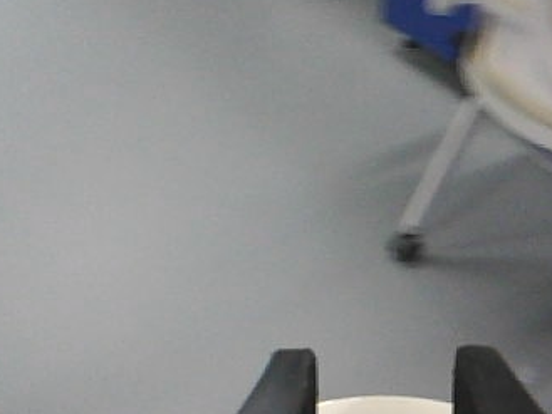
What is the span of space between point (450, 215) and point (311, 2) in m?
1.18

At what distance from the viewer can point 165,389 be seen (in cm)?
138.1

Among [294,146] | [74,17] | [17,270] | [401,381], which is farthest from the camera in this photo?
[74,17]

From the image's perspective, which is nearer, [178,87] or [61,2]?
[178,87]

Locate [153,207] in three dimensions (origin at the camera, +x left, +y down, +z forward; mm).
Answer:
(254, 0, 1791)

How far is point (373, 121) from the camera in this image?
2043mm

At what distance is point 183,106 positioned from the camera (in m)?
2.14

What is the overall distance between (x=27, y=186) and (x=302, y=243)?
0.63m

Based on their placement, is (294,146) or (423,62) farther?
(423,62)

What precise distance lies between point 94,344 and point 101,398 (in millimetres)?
124

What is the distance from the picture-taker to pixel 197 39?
2.46 m

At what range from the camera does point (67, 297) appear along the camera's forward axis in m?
1.58

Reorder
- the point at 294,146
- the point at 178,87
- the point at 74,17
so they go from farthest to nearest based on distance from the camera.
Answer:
the point at 74,17 → the point at 178,87 → the point at 294,146

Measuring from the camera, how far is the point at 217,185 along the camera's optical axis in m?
1.85

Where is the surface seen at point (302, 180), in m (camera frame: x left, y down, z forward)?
(-0.060, -0.060, 1.847)

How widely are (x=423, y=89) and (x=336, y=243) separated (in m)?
0.69

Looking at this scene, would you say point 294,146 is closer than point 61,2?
Yes

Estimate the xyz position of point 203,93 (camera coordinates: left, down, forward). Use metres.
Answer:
(0.184, -0.296, 2.189)

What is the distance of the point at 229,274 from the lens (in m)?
1.60

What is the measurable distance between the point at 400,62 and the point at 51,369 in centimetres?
130.6

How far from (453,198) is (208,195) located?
0.53 m

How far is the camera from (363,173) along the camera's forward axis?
6.106ft

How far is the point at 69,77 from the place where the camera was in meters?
2.28
